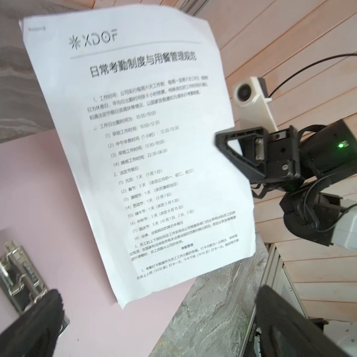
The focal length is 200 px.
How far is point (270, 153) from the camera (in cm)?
26.4
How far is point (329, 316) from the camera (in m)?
0.648
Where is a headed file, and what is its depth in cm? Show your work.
Position in the image: (144, 148)
Endpoints: (69, 164), (231, 106)
Apparent size = sqrt((231 - 69)^2 + (164 - 106)^2) = 172 px
Real size: about 20.2 cm
Distance from the camera = focal length * real size / apparent size = 200 * 20.2 / 172 = 23.5 cm
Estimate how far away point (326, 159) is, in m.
0.280
